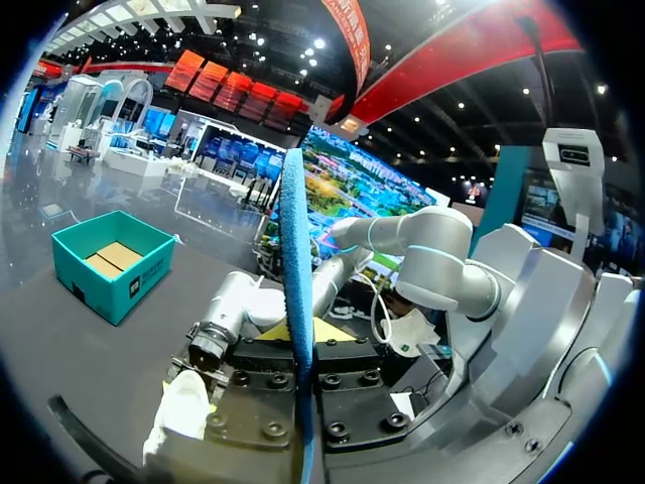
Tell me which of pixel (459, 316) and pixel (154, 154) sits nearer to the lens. Pixel (459, 316).
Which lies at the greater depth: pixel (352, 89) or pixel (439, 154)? Pixel (439, 154).
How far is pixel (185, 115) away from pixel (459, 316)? Roughly 8.10 m.
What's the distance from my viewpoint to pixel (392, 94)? Roughly 4.83 m.
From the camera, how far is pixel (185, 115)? Roughly 5.28 m.
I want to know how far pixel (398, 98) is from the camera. Roughly 4.86 m.
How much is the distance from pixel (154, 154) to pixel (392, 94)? Roughly 6.89 m.
